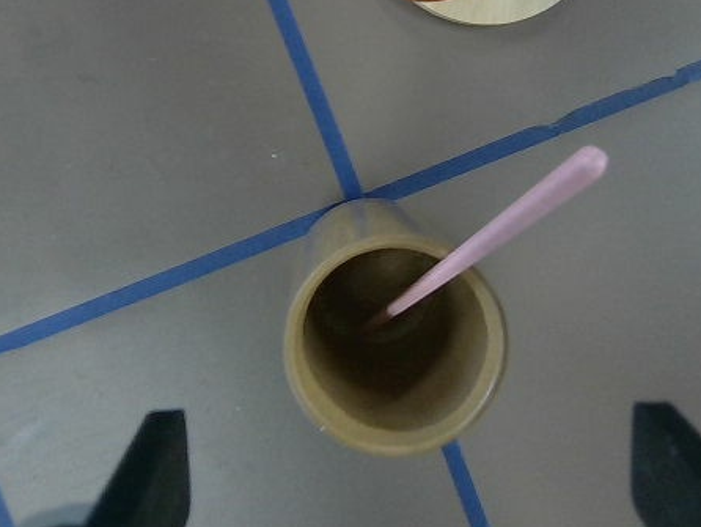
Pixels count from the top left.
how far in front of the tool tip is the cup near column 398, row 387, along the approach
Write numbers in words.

Sixteen centimetres.

